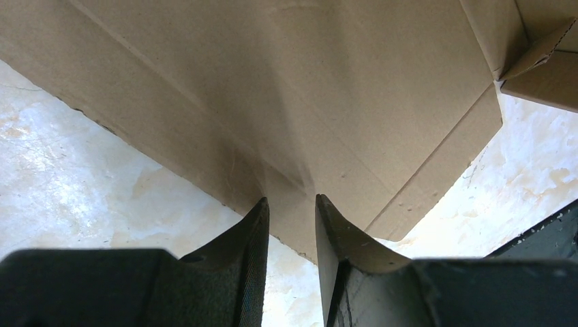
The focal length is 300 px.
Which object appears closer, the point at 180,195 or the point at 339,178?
the point at 180,195

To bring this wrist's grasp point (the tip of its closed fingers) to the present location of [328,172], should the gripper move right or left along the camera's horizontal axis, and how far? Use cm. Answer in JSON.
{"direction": "right", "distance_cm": 1.9}

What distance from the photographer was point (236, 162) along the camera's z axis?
139 millimetres

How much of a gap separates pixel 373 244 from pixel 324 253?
0.062 feet

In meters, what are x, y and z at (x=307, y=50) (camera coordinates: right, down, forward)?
(0.006, -0.051, 0.134)

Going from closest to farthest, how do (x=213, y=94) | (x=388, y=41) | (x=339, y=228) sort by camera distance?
(x=339, y=228) → (x=213, y=94) → (x=388, y=41)

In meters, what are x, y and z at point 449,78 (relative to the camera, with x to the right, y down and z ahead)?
(0.091, -0.050, 0.170)

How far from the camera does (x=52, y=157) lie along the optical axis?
111mm

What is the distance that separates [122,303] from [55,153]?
111mm

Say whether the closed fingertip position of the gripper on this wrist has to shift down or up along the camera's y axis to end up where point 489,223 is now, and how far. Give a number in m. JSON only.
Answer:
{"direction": "down", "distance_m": 0.030}

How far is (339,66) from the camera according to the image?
14.3 cm

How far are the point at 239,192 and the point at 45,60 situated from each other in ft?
0.293

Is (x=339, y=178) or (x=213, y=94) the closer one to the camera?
(x=213, y=94)

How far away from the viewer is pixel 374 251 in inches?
3.14

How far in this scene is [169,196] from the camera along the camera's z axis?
133 mm

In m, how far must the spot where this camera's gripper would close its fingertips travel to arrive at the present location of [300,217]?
0.019

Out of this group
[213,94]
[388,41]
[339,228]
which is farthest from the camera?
[388,41]

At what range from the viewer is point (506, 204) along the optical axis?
238 millimetres

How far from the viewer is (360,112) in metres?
0.156

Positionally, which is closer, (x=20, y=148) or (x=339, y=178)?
(x=20, y=148)

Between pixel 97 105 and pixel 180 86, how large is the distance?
31mm

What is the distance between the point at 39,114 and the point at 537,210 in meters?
0.350

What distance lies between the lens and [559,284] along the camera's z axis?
32mm

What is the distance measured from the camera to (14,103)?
0.333 feet

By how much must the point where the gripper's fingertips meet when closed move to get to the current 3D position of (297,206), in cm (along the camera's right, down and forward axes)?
(0.2, 0.4, 1.2)

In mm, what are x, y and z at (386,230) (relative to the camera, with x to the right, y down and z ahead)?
(61, 44, 194)

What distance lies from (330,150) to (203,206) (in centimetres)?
7.0
